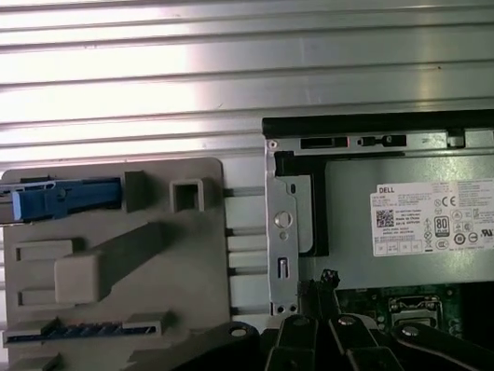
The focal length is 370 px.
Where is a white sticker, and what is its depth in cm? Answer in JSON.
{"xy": [437, 216], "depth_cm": 21.8}
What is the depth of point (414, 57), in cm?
38.1
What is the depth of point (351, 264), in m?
0.22
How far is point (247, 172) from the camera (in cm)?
37.4
